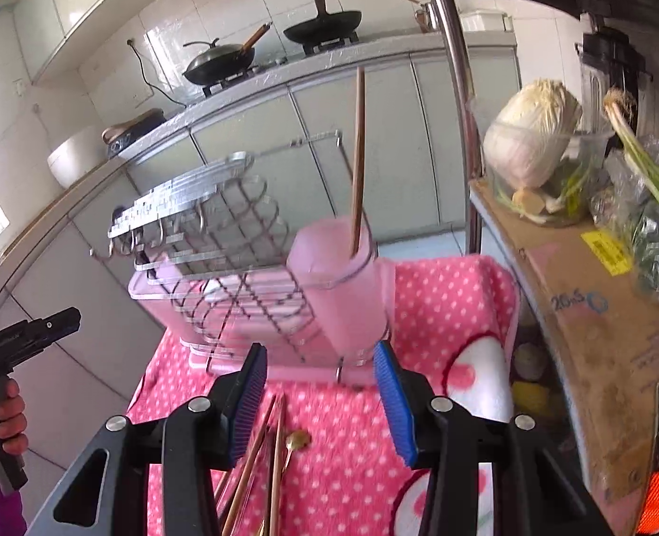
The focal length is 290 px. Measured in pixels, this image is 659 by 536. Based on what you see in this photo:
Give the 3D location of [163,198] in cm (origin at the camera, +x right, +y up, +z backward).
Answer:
(-12.0, 5.1, -18.4)

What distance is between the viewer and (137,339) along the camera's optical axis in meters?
0.926

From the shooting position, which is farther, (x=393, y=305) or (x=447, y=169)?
(x=447, y=169)

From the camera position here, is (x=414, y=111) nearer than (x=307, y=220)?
Yes

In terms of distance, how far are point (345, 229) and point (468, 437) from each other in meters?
0.170

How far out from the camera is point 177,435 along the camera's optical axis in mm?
58

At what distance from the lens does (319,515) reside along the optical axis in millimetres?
196

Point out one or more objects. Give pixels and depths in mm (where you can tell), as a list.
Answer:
- brown chopstick (358, 160): 182 mm
- pink dotted cloth (438, 303): 328 mm
- pink cup (343, 293): 199 mm
- metal shelf post (459, 103): 398 mm
- cardboard box (604, 317)
- gold spoon (296, 440): 260 mm

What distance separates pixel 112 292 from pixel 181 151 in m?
0.582

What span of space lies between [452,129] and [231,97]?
729 millimetres

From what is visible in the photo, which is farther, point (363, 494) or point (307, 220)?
point (307, 220)

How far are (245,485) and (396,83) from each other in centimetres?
99.1

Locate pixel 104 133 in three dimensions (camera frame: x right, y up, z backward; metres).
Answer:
(-0.937, 0.574, -0.851)

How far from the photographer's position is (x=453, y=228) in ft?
3.627

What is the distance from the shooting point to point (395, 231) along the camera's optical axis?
1.143 m

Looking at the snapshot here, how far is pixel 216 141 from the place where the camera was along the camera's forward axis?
90.5 cm

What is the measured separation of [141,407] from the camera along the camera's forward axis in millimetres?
334

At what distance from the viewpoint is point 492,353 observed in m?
0.255
